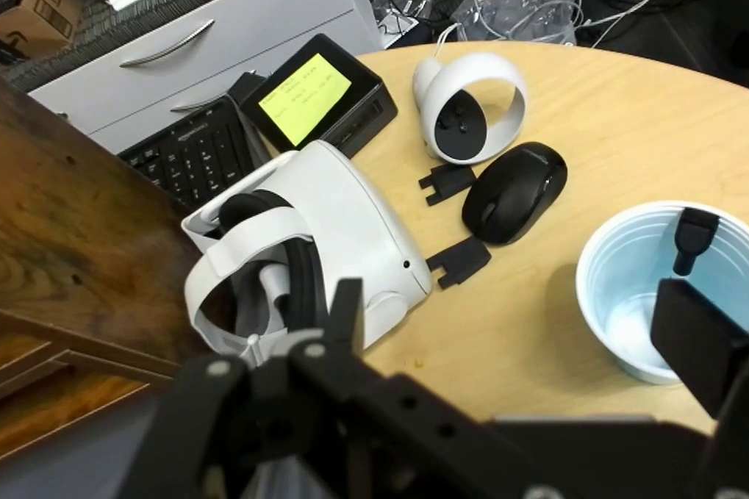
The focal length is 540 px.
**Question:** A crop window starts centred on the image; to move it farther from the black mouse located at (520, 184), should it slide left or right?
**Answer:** Left

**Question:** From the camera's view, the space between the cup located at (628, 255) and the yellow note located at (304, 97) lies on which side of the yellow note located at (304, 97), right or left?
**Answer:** Right

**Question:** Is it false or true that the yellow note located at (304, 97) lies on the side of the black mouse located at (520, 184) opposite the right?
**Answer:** True

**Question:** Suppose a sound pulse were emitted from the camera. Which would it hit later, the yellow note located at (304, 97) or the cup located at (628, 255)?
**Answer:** The yellow note

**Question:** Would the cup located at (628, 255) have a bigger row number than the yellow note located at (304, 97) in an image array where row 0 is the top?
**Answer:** Yes

